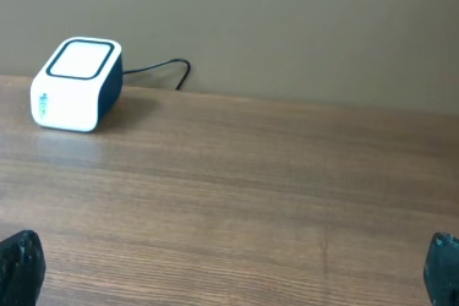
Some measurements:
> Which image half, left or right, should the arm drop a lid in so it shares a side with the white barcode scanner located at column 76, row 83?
Left
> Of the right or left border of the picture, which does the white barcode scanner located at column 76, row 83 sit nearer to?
Left
